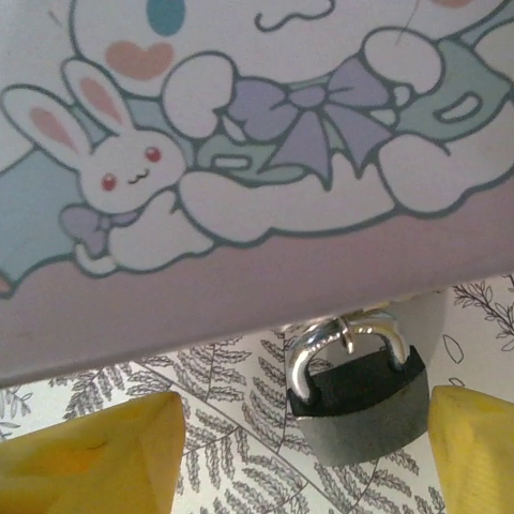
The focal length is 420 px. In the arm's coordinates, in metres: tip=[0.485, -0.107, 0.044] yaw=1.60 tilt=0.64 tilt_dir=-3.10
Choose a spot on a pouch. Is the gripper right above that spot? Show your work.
Pouch: at (274, 161)
Going straight down, the gripper lands at: (306, 408)
Gap right in the image ~ -0.002 m
Gap up in the image ~ 0.037 m
Image right, in the arm's axes = (cos(yaw), sin(yaw)) = (cos(1.60), sin(1.60)) = (-0.029, 1.000)
Image up, in the arm's axes = (-sin(yaw), cos(yaw)) = (-1.000, -0.029)
Move = gap right * image right + gap up * image up = -0.002 * (-0.029, 1.000) + 0.037 * (-1.000, -0.029) = (-0.037, -0.003) m
Goal = tip + move = (0.485, -0.107) + (-0.037, -0.003) = (0.448, -0.110) m
Distance to move = sqrt((-0.037)**2 + (-0.003)**2) = 0.037 m
Lined up (within 0.02 m)? 0.037 >= 0.02, so no
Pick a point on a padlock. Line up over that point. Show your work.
Padlock: at (359, 399)
Going straight down, the gripper lands at: (306, 408)
Gap right in the image ~ 0.013 m
Gap up in the image ~ 0.002 m
Image right, in the arm's axes = (cos(yaw), sin(yaw)) = (cos(1.60), sin(1.60)) = (-0.029, 1.000)
Image up, in the arm's axes = (-sin(yaw), cos(yaw)) = (-1.000, -0.029)
Move = gap right * image right + gap up * image up = 0.013 * (-0.029, 1.000) + 0.002 * (-1.000, -0.029) = (-0.002, 0.013) m
Goal = tip + move = (0.485, -0.107) + (-0.002, 0.013) = (0.483, -0.094) m
Distance to move = sqrt((-0.002)**2 + 0.013**2) = 0.013 m
Lined up before moving (within 0.02 m)? 0.013 < 0.02, so yes
